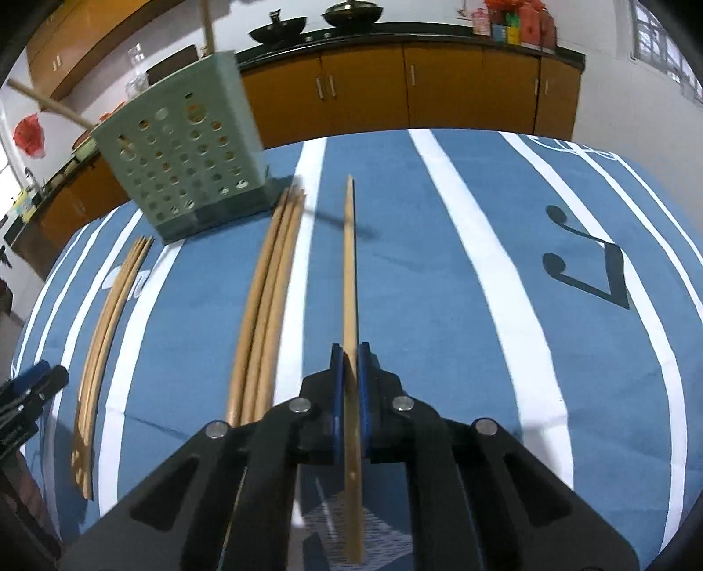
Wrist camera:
sensor-to-table at pixel column 440, row 308 distance: 14.0 cm
the spot at pixel column 383, row 109 z-depth: 109.3 cm
the green holder at pixel column 185, row 154 / the table at pixel column 440, row 308 distance: 21.0 cm
the green holder at pixel column 185, row 154 distance to camera: 16.2 cm
